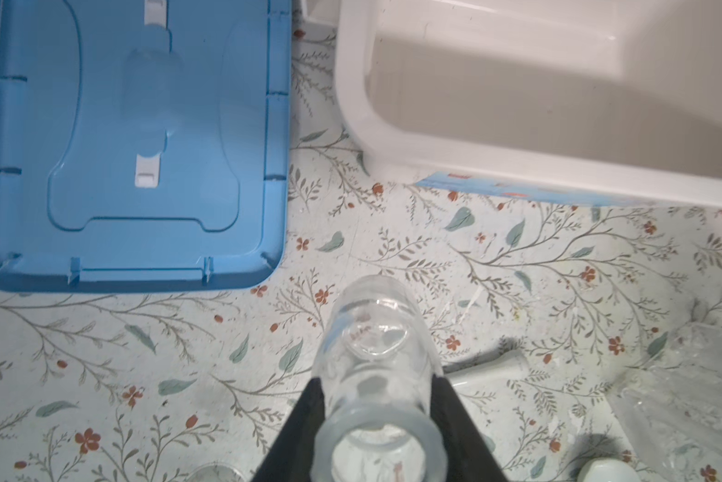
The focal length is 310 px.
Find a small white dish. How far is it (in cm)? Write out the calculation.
Pixel: (607, 476)
Opposite edges: (578, 476), (638, 476)
Span in the image = 638 - 578 = 60 px
True span: about 6.0 cm
Depth = focal length * true span / span in the image = 310 * 6.0 / 60 = 31.0 cm
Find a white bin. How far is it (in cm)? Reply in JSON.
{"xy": [601, 74], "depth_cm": 34.5}
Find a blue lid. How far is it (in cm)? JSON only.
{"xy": [129, 183], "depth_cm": 27.3}
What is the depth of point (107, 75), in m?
0.276
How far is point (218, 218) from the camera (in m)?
0.281
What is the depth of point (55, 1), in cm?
27.4
